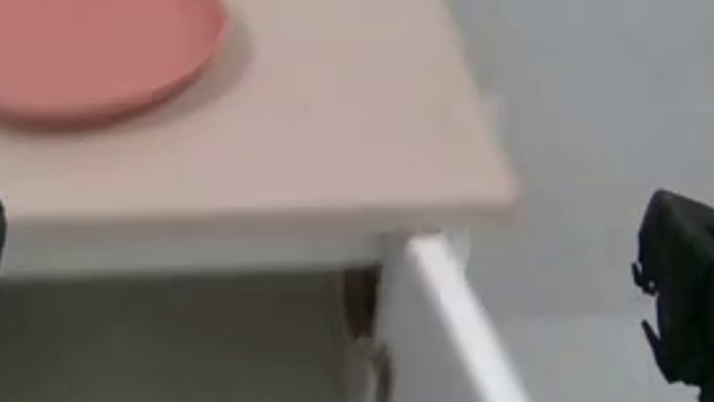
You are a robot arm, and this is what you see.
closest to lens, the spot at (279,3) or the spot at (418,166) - the spot at (418,166)
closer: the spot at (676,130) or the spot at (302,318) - the spot at (302,318)
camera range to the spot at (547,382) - 124.2 cm
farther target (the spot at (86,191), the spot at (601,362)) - the spot at (601,362)
